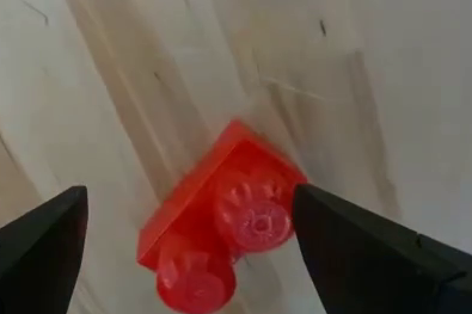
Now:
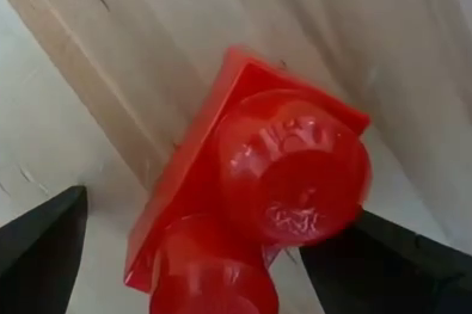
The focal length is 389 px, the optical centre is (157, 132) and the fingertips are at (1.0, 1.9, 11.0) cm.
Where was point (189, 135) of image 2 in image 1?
[195, 172]
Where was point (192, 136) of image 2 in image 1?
[198, 173]
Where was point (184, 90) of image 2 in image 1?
[197, 140]
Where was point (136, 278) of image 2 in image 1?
[147, 259]
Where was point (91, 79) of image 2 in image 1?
[138, 123]
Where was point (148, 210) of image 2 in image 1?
[159, 216]
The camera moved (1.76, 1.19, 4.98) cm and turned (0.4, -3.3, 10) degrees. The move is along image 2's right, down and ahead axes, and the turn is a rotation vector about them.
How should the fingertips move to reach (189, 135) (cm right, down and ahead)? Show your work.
In image 1: (195, 172)
Lens distortion: small
Without the rotation = (195, 172) rotated by (-0.4, 3.3, -10) degrees = (224, 166)
Disparity in x = 224 - 189 = 35 px
Pixels from centre = 224 - 157 = 67 px
Depth = (focal length × move right - pixels from centre × move ahead) / disparity = (389 × 1.76 - 67 × 4.98) / 35 = (684.64 - 333.66) / 35 = 350.98 / 35 = 10.0 cm
Right of the camera = (x - centre x) × depth / focal length = (189 - 157) × 10.0 / 389 = 0.8 cm
Down from the camera = (y - centre y) × depth / focal length = (135 - 132) × 10.0 / 389 = 0.1 cm
Offset = (right, down, depth) - fingertips = (0.8, 0.1, 10.0) - (1.0, 1.9, 11.0) = (-0.2, -1.8, -1.0) cm
Is that point where the fingertips would close? no
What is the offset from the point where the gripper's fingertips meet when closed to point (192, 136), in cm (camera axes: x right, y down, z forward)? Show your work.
In image 1: (198, 173)
Lens distortion: small
Without the rotation = (198, 173) rotated by (-0.4, 3.3, -10) degrees = (228, 166)
Disparity in x = 228 - 192 = 36 px
Pixels from centre = 228 - 157 = 71 px
Depth = (focal length × move right - pixels from centre × move ahead) / disparity = (389 × 1.76 - 71 × 4.98) / 36 = (684.64 - 353.58) / 36 = 331.06 / 36 = 9.2 cm
Right of the camera = (x - centre x) × depth / focal length = (192 - 157) × 9.2 / 389 = 0.8 cm
Down from the camera = (y - centre y) × depth / focal length = (136 - 132) × 9.2 / 389 = 0.1 cm
Offset = (right, down, depth) - fingertips = (0.8, 0.1, 9.2) - (1.0, 1.9, 11.0) = (-0.2, -1.8, -1.8) cm
Is that point where the fingertips would close? no
